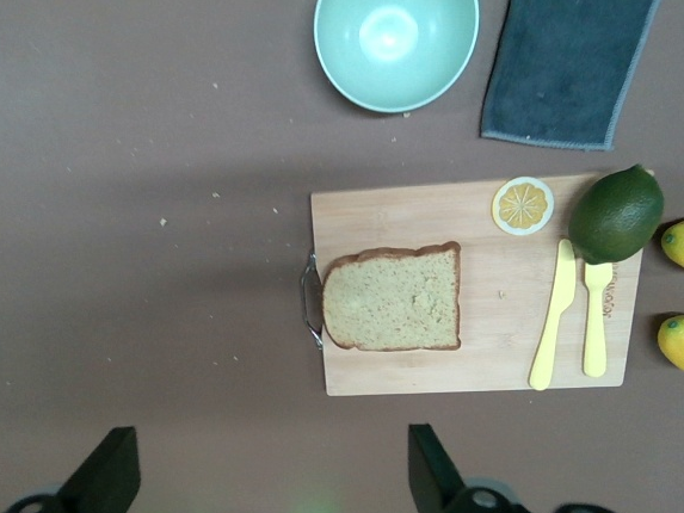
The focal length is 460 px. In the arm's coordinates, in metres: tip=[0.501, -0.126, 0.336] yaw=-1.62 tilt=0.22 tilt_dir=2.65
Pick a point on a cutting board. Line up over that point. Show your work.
Cutting board: pixel (507, 271)
Going straight down, the gripper lands at: (320, 224)
Gap right in the picture: about 0.192 m
Gap up in the picture: about -0.050 m
Picture right, in the arm's axes = (cos(yaw), sin(yaw)) = (cos(-1.62), sin(-1.62)) = (-0.049, -0.999)
Picture up, in the arm's axes = (-sin(yaw), cos(yaw)) = (0.999, -0.049)
Move = gap right * picture right + gap up * picture up = 0.192 * (-0.049, -0.999) + (-0.050) * (0.999, -0.049) = (-0.059, -0.189) m
New position = tip + move = (0.501, -0.126) + (-0.059, -0.189) = (0.442, -0.315) m
Distance to move = sqrt((-0.059)^2 + (-0.189)^2) = 0.198 m
Lined up before moving (within 0.02 m)? 0.198 >= 0.02, so no
